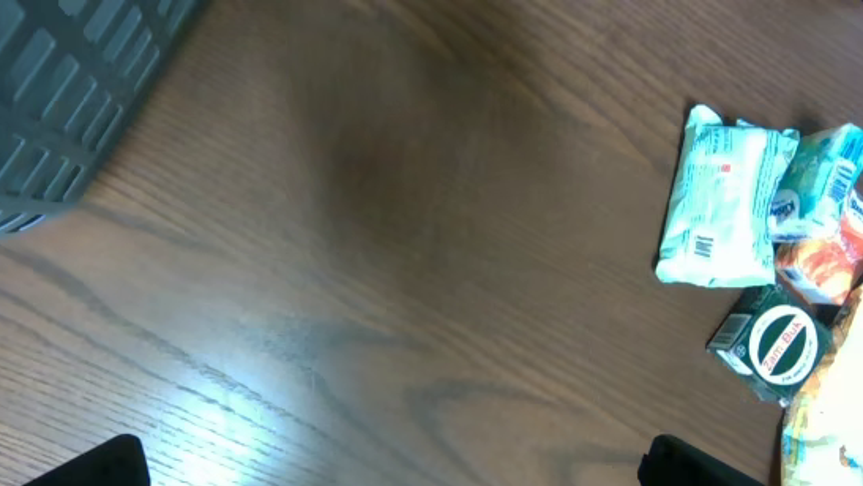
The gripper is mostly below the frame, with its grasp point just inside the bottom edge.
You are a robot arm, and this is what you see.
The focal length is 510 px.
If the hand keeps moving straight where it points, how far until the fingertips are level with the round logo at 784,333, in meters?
about 0.236 m
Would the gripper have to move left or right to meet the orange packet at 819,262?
right
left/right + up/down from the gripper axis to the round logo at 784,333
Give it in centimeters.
right: 27.7 cm, then down: 11.5 cm
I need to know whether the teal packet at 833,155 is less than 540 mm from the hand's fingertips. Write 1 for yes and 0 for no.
1
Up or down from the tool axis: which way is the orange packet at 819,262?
down
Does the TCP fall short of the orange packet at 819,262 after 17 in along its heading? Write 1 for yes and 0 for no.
0
